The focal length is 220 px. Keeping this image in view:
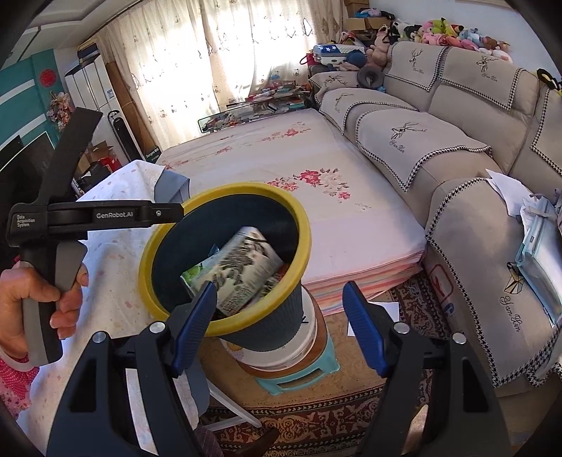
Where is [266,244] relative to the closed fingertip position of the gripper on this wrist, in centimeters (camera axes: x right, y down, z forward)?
(-2.0, -1.6, 18.7)

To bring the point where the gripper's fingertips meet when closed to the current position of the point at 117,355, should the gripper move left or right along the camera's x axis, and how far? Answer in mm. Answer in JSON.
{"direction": "left", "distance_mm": 65}

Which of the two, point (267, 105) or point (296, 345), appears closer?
point (296, 345)

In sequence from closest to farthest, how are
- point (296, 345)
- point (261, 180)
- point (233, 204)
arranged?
1. point (233, 204)
2. point (296, 345)
3. point (261, 180)

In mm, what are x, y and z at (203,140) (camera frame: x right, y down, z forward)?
(-817, -975, 2107)

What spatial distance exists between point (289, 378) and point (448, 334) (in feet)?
2.271

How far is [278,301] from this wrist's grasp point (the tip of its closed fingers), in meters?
0.072

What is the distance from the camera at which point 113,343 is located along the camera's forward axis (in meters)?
0.062

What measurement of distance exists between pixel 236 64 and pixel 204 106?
0.683m

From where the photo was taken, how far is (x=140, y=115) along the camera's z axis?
6.959 ft

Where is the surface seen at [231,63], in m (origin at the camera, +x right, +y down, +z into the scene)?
(-0.571, -2.024, 2.002)

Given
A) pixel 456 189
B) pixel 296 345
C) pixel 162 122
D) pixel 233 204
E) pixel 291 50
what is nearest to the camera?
pixel 233 204

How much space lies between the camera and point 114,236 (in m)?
0.250

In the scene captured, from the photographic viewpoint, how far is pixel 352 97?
1.253 m

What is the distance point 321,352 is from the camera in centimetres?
44.3

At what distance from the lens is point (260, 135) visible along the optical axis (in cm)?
177.9

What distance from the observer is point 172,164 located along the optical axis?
6.019 ft

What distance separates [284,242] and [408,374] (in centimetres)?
29.5

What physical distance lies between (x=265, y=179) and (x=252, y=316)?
1.128m

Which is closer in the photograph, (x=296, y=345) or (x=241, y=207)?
(x=241, y=207)

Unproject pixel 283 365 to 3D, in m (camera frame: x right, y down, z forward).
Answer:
(0.010, 0.286, 0.392)

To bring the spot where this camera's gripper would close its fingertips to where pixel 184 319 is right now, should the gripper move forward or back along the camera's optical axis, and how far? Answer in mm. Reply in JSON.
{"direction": "back", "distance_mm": 47}

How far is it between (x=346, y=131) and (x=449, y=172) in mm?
885

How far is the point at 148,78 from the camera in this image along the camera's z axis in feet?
6.057

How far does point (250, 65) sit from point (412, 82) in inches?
73.82

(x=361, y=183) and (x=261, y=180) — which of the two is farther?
(x=261, y=180)

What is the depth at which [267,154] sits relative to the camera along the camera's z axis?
1484 mm
